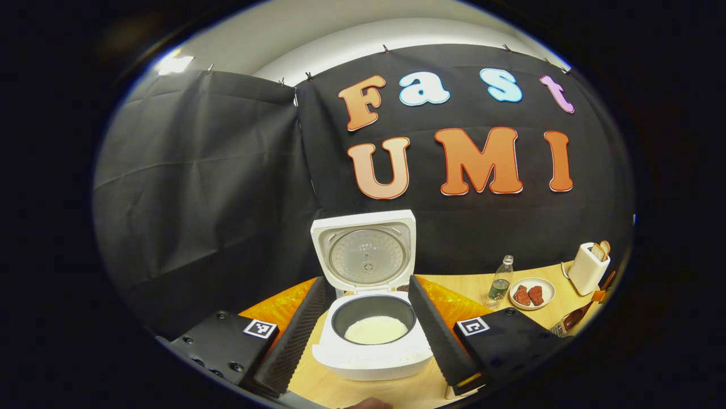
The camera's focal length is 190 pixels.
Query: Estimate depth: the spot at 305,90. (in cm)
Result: 96.6 centimeters
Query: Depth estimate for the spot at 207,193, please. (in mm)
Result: 491 millimeters
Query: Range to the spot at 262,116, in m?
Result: 0.771 meters
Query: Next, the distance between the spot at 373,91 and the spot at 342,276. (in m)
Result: 0.932 meters
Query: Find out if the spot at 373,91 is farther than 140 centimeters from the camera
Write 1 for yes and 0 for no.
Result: 0
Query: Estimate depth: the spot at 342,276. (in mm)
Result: 459 millimeters
